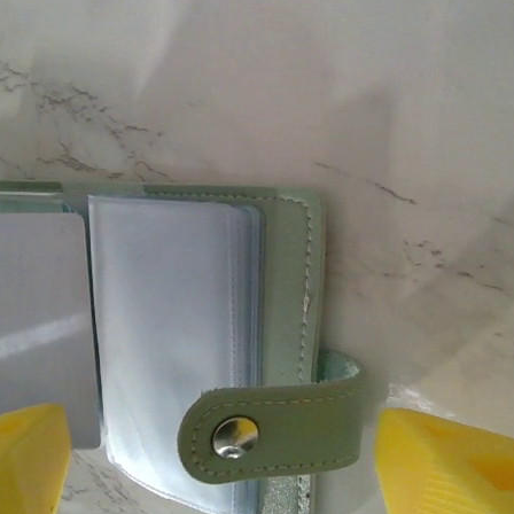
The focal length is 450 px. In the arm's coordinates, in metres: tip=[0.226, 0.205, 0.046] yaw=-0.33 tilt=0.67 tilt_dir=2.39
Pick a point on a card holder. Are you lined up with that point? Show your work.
Card holder: pixel (287, 263)
Spot straight below the gripper: (222, 428)
Gap right in the picture ≈ -0.004 m
Gap up in the picture ≈ 0.029 m
Picture right, in the arm's axes = (cos(yaw), sin(yaw)) = (cos(-0.33), sin(-0.33)) = (0.946, -0.324)
Picture up, in the arm's axes = (-sin(yaw), cos(yaw)) = (0.324, 0.946)
Move = gap right × picture right + gap up × picture up = -0.004 × (0.946, -0.324) + 0.029 × (0.324, 0.946) = (0.006, 0.029) m
Target = tip + move = (0.226, 0.205) + (0.006, 0.029) = (0.232, 0.234) m
Distance to move = √(0.006² + 0.029²) = 0.030 m
Lined up (within 0.02 m)? 0.030 ≥ 0.02, so no
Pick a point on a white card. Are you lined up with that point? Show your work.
White card: pixel (37, 310)
Spot straight below the gripper: (222, 428)
Gap right in the picture ≈ -0.082 m
Gap up in the picture ≈ 0.009 m
Picture right, in the arm's axes = (cos(yaw), sin(yaw)) = (cos(-0.33), sin(-0.33)) = (0.946, -0.324)
Picture up, in the arm's axes = (-sin(yaw), cos(yaw)) = (0.324, 0.946)
Move = gap right × picture right + gap up × picture up = -0.082 × (0.946, -0.324) + 0.009 × (0.324, 0.946) = (-0.075, 0.035) m
Target = tip + move = (0.226, 0.205) + (-0.075, 0.035) = (0.151, 0.240) m
Distance to move = √((-0.075)² + 0.035²) = 0.083 m
Lined up (within 0.02 m)? 0.083 ≥ 0.02, so no
